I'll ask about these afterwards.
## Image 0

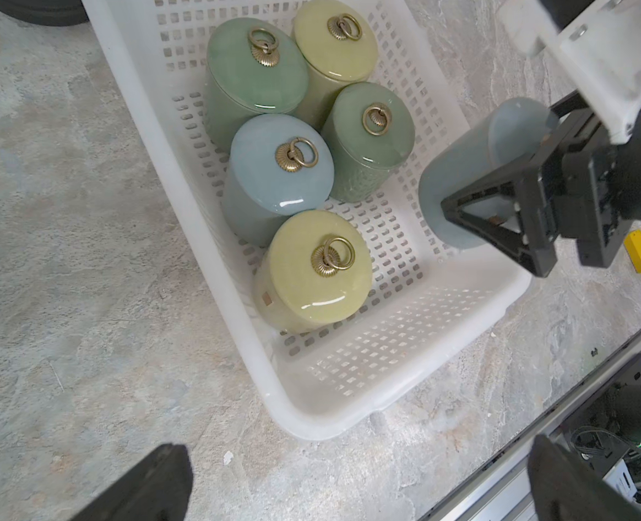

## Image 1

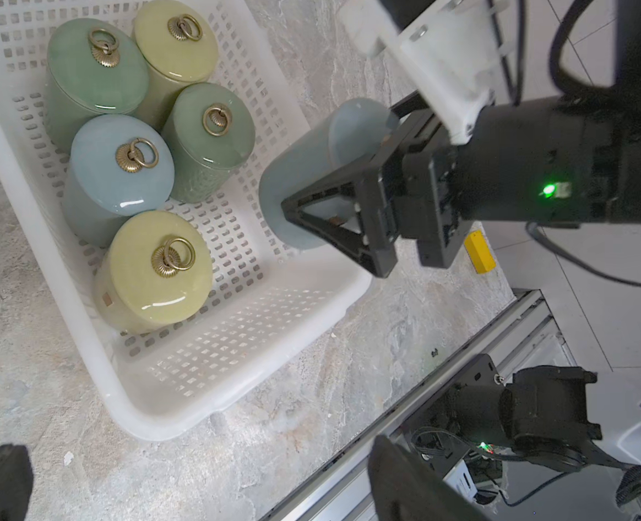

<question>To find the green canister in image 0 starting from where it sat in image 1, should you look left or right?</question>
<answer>Right</answer>
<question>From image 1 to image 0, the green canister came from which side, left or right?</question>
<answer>Left</answer>
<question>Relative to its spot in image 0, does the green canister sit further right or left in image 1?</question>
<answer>Left</answer>
